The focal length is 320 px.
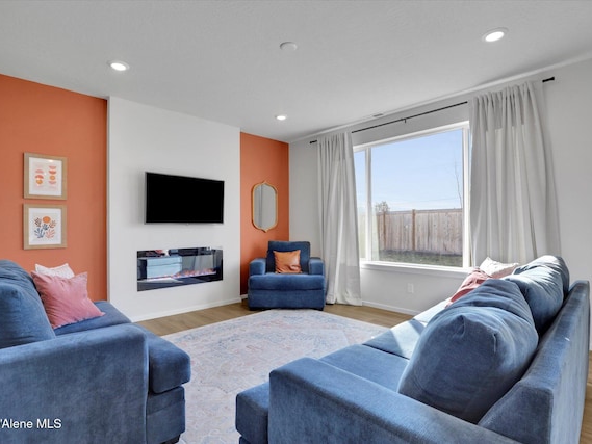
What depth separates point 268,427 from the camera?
43.7 inches

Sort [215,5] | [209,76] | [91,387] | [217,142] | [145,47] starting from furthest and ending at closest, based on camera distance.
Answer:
[217,142] > [209,76] > [145,47] > [215,5] > [91,387]

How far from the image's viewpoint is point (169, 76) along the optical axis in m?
3.09

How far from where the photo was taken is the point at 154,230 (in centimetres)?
392

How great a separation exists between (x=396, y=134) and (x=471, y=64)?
134cm

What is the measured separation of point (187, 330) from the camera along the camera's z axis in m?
3.38

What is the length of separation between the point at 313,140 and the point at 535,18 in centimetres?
322

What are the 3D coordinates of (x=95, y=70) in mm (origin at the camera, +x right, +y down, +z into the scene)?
(-1895, -1431, 2950)

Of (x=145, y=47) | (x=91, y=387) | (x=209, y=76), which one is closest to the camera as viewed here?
(x=91, y=387)

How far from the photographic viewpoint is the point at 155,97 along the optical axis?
3.59 metres

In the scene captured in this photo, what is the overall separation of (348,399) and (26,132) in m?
3.90

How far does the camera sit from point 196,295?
14.0 ft

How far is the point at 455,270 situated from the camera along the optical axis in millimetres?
3710

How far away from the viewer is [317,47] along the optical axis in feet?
8.66

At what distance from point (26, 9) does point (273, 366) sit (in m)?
3.09

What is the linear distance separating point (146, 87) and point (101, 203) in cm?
140

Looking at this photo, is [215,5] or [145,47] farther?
[145,47]

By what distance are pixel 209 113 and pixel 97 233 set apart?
2007 mm

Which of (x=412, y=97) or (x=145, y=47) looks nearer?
(x=145, y=47)

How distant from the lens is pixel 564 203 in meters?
3.01

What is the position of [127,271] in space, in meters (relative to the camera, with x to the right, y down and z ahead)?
(-1.97, 0.58, 3.67)

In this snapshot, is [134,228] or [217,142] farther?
[217,142]

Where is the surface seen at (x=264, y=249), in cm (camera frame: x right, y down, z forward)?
(-53, 45, 529)
